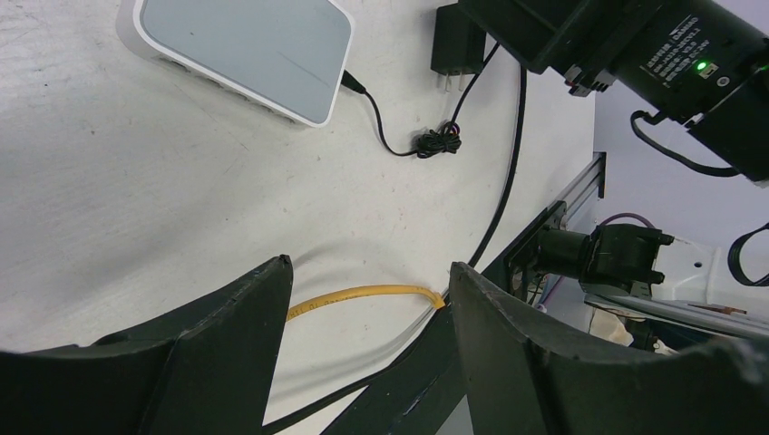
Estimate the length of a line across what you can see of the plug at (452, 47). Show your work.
Actual size: about 4.1 cm
Edges: (433, 45), (484, 51)
Apparent size = sqrt((484 - 433)^2 + (51 - 45)^2) = 51 px
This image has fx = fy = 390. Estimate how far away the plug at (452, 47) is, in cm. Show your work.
Depth = focal length * actual size / apparent size = 390 * 4.1 / 51 = 31.4 cm
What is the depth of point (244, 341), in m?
0.101
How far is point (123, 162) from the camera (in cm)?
17.1
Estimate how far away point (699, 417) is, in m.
0.035
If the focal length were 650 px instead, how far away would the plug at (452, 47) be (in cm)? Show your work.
Depth = focal length * actual size / apparent size = 650 * 4.1 / 51 = 52.3 cm
